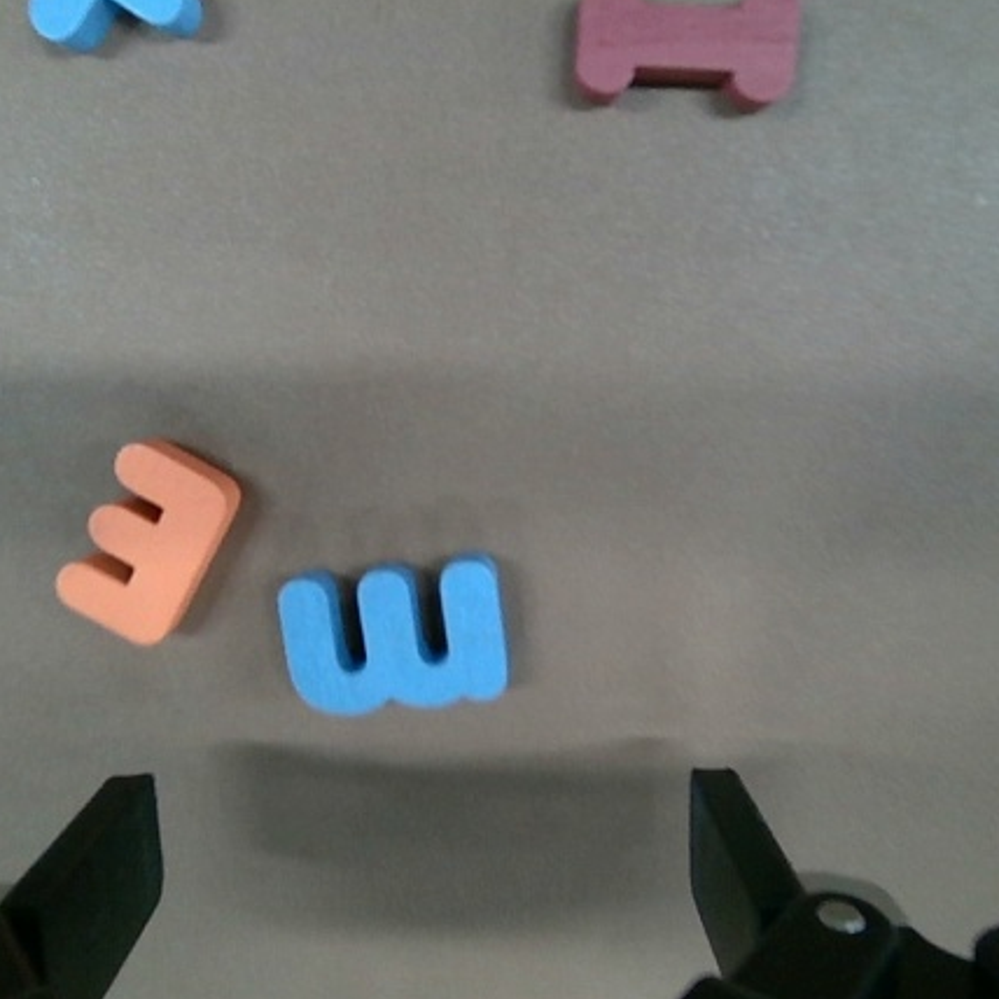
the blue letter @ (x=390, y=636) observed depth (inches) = 5.8
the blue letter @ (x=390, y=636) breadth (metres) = 0.023
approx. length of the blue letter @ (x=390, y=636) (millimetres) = 38
